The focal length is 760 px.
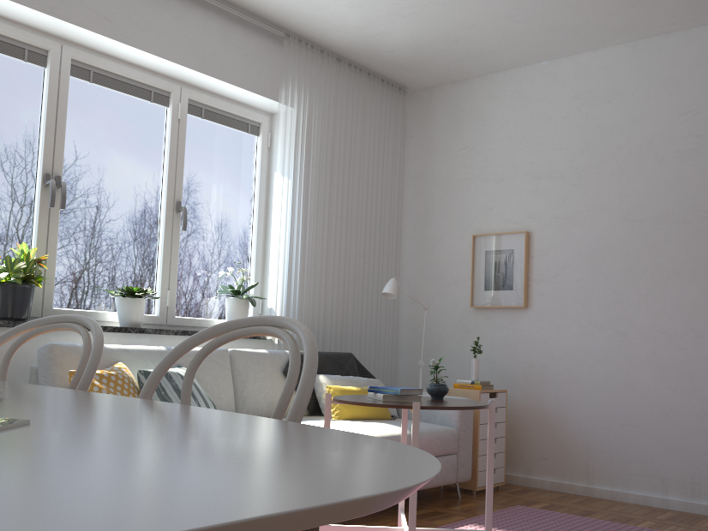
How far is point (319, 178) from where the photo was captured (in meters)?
5.13

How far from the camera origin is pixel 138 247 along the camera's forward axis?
4.45 meters

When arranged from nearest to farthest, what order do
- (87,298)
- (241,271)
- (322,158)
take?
(87,298), (241,271), (322,158)

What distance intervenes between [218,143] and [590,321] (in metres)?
2.65

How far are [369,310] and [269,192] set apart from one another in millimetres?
1111

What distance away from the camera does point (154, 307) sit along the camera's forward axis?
14.8ft

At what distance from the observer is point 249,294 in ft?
16.6

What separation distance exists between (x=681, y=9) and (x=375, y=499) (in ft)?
15.2

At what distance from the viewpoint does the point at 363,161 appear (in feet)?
18.0

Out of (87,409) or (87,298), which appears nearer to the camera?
(87,409)

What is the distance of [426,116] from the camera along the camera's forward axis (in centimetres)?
590

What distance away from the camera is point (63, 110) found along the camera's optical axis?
4.10 m

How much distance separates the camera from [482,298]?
534cm

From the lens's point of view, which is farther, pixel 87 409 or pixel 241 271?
pixel 241 271

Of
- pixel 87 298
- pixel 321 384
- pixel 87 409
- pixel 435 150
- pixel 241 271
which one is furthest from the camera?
pixel 435 150

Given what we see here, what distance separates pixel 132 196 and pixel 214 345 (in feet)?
10.8

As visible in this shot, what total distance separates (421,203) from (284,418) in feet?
7.39

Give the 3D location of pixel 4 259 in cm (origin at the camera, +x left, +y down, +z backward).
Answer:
(164, -3, -363)

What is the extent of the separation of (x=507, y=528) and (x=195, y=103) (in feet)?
10.1

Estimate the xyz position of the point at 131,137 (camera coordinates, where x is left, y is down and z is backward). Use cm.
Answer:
(128, -74, -445)

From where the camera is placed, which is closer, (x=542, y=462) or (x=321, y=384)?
(x=321, y=384)

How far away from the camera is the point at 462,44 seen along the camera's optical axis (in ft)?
16.6

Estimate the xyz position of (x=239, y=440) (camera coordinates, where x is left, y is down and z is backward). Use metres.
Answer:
(0.11, 0.17, -0.75)
